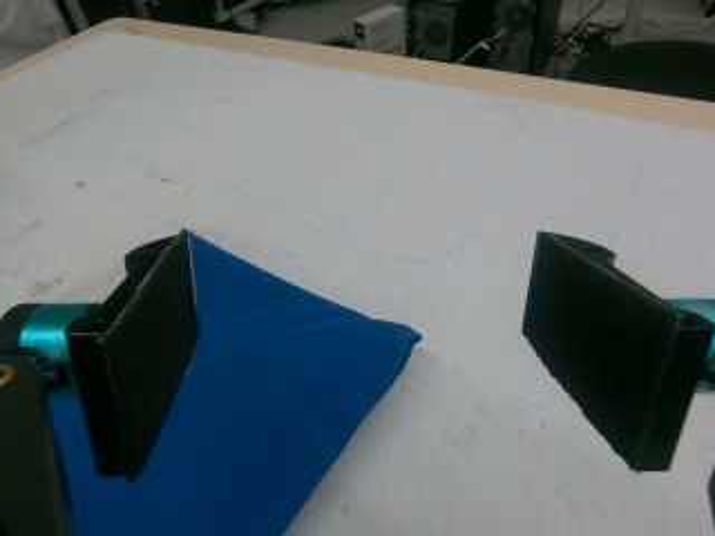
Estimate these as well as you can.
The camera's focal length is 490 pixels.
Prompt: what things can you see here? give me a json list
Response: ["blue cloth", "white table", "gripper fingers", "computer equipment", "cables"]

Prompt: Which one is more distant from the lens: the spot at (293, 27) or the spot at (483, 56)?
Response: The spot at (293, 27), by depth.

Prompt: the depth at the folded blue cloth at pixel (275, 378)? Answer in inches.
Response: 8.9 inches, roughly.

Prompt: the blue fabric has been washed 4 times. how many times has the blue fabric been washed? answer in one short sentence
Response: it has been washed 4 times.

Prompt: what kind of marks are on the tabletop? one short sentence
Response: the white tabletop has faint blue lines and some dark smudges on it.

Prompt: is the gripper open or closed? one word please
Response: open

